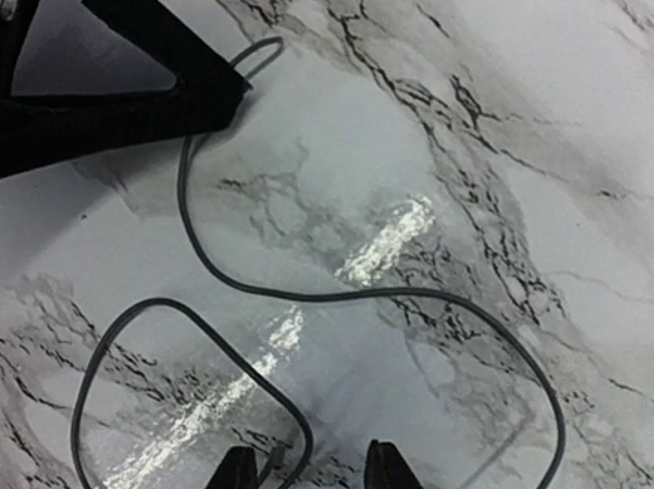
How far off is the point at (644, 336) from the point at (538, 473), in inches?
Close to 1.9 inches.
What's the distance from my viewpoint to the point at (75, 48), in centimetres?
The depth is 14.1 centimetres.
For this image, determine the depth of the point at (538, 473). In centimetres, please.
About 12.2 centimetres.
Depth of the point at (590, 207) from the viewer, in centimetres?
Depth: 13.1 centimetres.
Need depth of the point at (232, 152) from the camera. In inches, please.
5.3 inches.
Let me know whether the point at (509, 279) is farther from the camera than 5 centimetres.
Yes.
